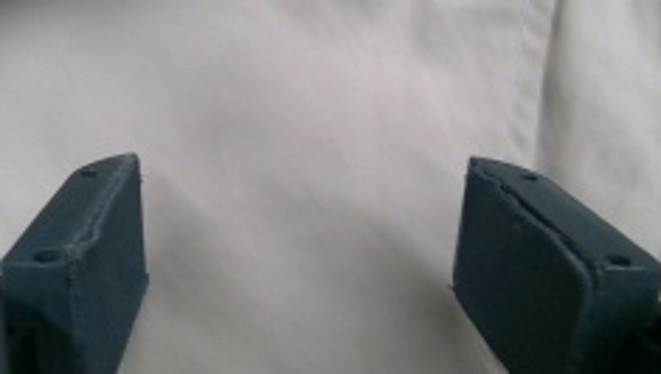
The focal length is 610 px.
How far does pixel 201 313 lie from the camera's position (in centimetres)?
11.7

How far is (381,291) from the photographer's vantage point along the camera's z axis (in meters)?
0.123

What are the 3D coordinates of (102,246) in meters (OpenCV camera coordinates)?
(-0.031, 0.008, 0.079)

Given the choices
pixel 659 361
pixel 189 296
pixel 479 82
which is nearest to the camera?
pixel 659 361

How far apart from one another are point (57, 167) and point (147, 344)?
0.161 ft

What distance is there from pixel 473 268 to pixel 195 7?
0.331 ft

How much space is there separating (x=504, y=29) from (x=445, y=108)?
2.8cm

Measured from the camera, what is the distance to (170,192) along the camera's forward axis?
13.0 centimetres

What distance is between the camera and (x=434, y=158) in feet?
0.452

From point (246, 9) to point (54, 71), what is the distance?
52 millimetres

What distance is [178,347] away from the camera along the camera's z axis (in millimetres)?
112

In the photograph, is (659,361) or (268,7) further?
(268,7)

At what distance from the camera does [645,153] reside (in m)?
0.130

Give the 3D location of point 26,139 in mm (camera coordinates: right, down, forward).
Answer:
(-72, -11, 136)

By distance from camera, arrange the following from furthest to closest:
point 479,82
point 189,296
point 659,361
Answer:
point 479,82 > point 189,296 > point 659,361

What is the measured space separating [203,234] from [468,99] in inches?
2.69

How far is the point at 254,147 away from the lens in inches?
5.33

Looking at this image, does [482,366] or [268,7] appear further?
[268,7]

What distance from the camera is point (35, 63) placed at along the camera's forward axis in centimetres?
14.8

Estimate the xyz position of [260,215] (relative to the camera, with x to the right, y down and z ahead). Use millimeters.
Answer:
(-15, 6, 126)

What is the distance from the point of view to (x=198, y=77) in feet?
0.478

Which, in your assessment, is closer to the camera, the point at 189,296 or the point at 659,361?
the point at 659,361

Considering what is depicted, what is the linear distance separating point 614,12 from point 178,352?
12.7 cm
